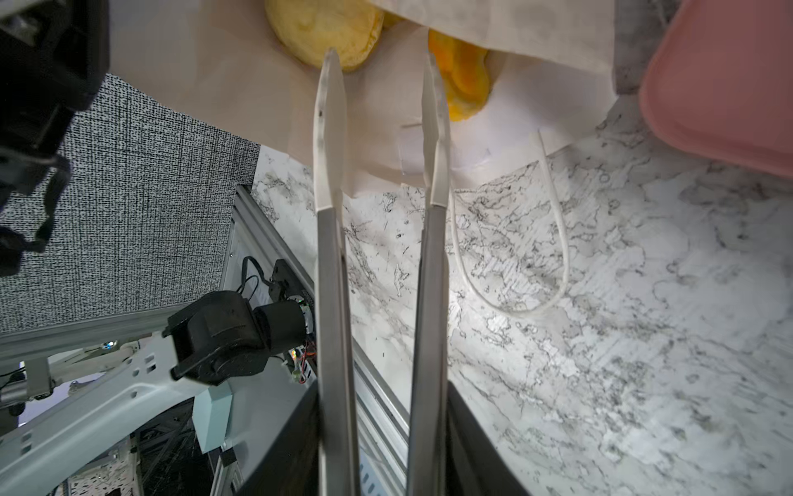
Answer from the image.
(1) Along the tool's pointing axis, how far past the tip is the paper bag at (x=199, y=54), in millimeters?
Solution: 106mm.
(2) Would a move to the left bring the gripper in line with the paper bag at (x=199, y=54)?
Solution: yes
